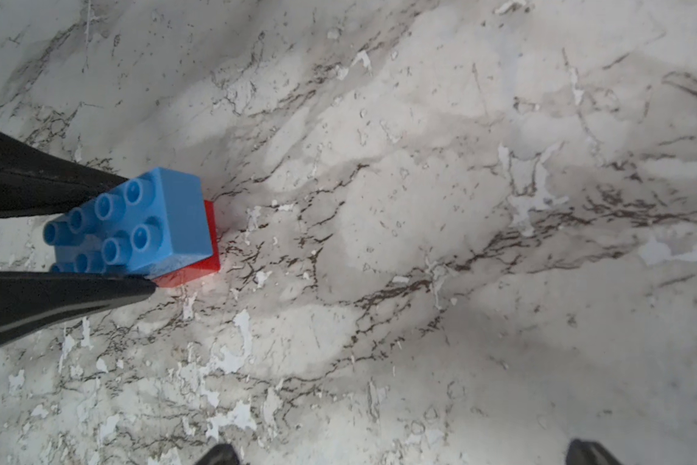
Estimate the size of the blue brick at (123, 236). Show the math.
True span ≈ 6.7 cm
Opposite edges: (54, 263), (209, 203)
Apparent span = sqrt((209 - 54)^2 + (263 - 203)^2) = 166 px
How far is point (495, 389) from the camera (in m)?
0.14
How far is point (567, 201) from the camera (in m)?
0.14
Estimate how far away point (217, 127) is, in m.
0.20
